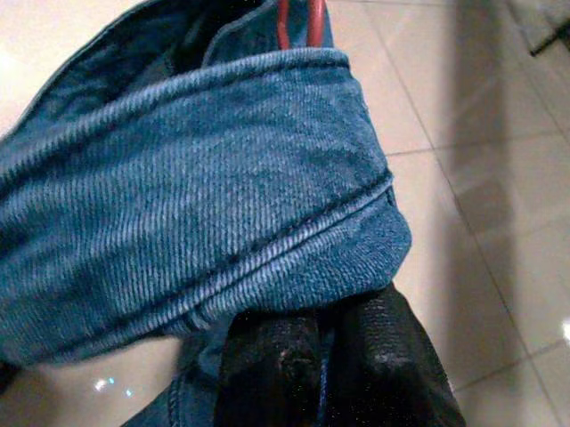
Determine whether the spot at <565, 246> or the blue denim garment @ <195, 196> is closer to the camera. The blue denim garment @ <195, 196>
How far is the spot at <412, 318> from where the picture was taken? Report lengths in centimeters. Approx. 7.2 cm
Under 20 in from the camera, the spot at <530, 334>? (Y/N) N
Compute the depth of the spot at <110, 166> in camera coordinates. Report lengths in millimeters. Approx. 63 mm
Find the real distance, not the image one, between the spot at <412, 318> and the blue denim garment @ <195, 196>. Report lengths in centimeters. Approx. 4.8 cm
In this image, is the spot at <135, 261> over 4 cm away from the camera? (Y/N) Y
